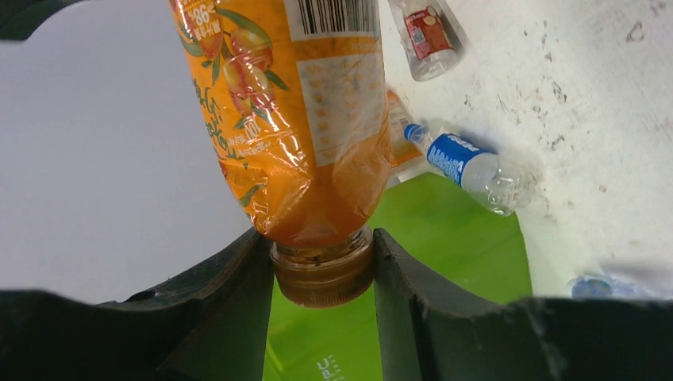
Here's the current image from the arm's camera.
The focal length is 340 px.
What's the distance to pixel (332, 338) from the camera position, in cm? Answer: Somewhere near 39.6 centimetres.
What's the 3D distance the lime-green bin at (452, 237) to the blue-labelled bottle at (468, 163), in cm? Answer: They're about 9.7 centimetres apart.
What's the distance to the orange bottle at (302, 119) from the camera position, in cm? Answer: 8.6 centimetres or so.
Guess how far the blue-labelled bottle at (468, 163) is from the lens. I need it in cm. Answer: 42.4 centimetres from the camera.
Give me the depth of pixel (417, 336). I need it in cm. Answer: 6.0 centimetres from the camera.
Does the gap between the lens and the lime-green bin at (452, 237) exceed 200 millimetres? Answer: yep
